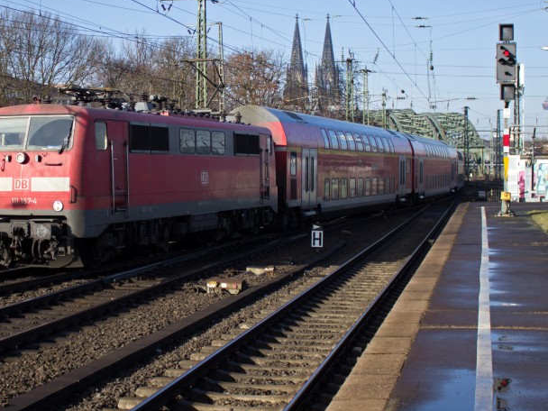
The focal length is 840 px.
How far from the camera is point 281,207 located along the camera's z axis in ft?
82.5

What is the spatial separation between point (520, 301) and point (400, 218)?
74.9 ft

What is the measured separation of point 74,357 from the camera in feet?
29.3

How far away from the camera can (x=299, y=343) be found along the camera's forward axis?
10429mm

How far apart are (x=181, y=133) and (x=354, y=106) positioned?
156 ft

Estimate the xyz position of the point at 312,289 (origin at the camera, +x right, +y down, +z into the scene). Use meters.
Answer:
(0.61, 1.37, 13.91)

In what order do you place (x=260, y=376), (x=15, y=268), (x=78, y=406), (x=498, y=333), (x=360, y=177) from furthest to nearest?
(x=360, y=177), (x=15, y=268), (x=498, y=333), (x=260, y=376), (x=78, y=406)

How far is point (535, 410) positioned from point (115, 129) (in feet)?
33.0

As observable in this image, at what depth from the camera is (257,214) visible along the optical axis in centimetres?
2343

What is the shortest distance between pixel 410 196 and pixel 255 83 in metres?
15.2

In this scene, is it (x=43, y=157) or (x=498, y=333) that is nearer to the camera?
(x=498, y=333)

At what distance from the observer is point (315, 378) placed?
812 cm

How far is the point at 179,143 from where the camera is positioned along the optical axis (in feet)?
57.9

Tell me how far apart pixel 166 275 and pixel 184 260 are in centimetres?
195

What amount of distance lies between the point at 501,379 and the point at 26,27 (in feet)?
117

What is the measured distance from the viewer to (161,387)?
7745 millimetres

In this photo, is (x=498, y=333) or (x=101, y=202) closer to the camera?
(x=498, y=333)

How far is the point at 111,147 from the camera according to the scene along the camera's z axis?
1504 cm

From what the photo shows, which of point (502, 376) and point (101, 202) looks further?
point (101, 202)

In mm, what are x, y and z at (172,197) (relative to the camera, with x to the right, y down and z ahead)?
(-2122, -160, 17529)

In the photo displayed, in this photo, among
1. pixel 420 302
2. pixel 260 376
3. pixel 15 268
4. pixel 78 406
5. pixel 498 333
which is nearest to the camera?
pixel 78 406

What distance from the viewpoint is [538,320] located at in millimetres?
11370

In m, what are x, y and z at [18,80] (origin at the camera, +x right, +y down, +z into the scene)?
(-10.92, -5.36, 35.03)
